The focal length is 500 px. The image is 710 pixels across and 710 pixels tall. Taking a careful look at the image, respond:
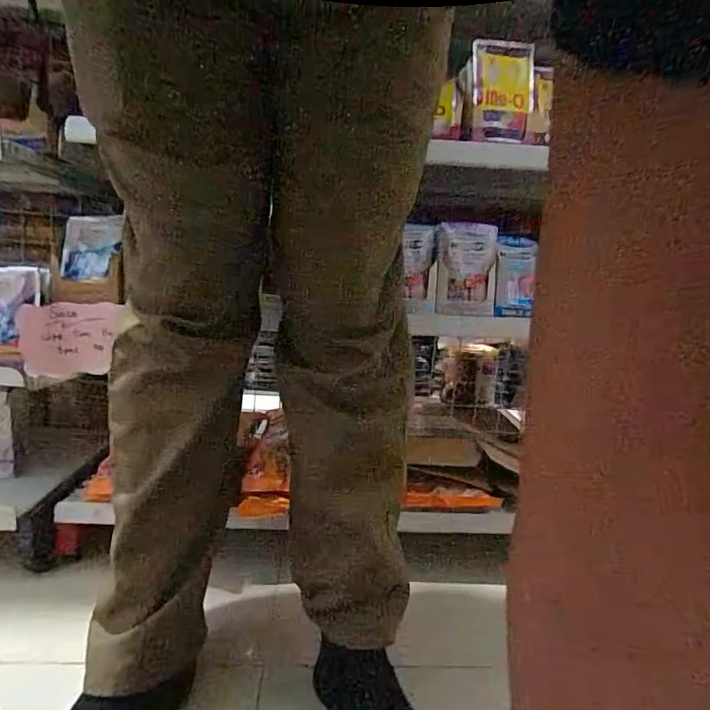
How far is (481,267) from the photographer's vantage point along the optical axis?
2.413ft

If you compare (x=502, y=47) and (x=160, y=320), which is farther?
(x=502, y=47)

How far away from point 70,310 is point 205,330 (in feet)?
0.93

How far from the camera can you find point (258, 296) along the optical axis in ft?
1.83

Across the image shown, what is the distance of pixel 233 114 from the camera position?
19.08 inches

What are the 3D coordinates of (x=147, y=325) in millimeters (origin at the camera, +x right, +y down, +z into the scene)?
(-216, -30, 517)

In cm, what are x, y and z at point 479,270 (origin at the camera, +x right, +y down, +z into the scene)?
(18.5, -12.6, 73.6)

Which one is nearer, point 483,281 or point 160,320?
point 160,320

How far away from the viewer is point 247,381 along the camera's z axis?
0.57 m

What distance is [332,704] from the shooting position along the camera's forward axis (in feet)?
1.74

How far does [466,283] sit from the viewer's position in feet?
2.43

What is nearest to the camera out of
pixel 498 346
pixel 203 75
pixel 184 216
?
pixel 203 75

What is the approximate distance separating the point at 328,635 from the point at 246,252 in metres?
0.44

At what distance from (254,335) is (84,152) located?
0.42 metres

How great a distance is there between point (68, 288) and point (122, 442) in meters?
0.31

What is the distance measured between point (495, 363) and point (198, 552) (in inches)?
37.44

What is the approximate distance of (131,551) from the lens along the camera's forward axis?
1.678 feet

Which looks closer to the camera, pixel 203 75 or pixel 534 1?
pixel 203 75

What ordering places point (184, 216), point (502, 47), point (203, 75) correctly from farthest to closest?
point (502, 47) > point (184, 216) > point (203, 75)

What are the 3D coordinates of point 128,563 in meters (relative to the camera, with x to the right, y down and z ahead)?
(-0.233, 0.215, 0.511)

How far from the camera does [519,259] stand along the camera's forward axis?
2.537 ft

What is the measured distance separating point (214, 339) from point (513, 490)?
1.702 ft

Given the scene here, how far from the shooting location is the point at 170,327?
527 mm
